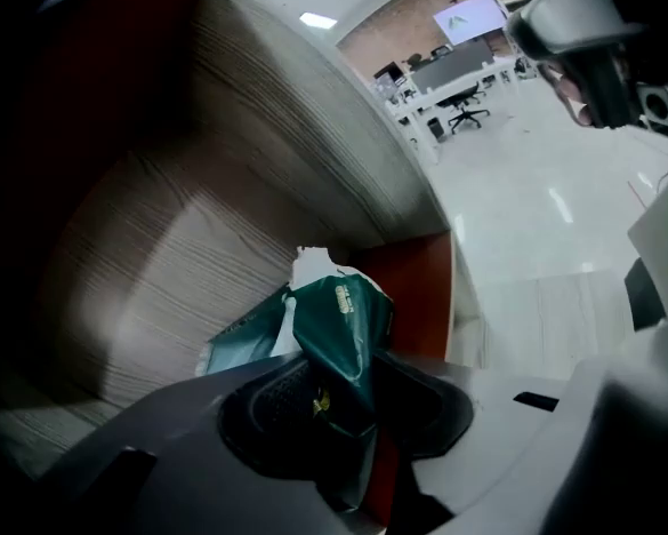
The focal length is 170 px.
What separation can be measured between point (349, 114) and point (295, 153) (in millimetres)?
60

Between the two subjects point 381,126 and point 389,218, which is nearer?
point 381,126

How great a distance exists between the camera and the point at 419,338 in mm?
124

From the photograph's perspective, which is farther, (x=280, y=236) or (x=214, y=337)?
(x=280, y=236)

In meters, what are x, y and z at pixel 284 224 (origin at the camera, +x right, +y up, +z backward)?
(-0.051, 0.045, -0.173)

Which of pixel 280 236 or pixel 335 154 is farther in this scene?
pixel 280 236

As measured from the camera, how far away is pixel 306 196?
0.17 metres

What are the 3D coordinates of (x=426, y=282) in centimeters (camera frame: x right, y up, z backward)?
(7.7, -1.3, -13.3)

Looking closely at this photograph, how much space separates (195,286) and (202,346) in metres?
0.05

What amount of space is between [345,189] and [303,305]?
0.366ft

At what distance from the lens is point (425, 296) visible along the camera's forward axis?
12.8 cm

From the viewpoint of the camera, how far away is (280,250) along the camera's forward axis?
0.17 meters

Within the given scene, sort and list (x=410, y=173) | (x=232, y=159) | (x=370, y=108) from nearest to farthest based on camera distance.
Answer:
(x=370, y=108)
(x=410, y=173)
(x=232, y=159)

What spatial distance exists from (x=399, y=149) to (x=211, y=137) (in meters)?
0.17

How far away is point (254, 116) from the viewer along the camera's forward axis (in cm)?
10.3

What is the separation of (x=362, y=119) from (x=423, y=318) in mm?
147

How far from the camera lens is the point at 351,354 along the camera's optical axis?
81 millimetres

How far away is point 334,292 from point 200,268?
0.11 meters

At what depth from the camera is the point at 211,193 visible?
12.6cm

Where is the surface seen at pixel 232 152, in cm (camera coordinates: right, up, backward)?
(-10.0, 11.1, -13.5)

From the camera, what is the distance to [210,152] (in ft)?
0.41

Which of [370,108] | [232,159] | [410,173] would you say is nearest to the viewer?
[370,108]

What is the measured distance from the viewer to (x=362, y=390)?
0.07 m
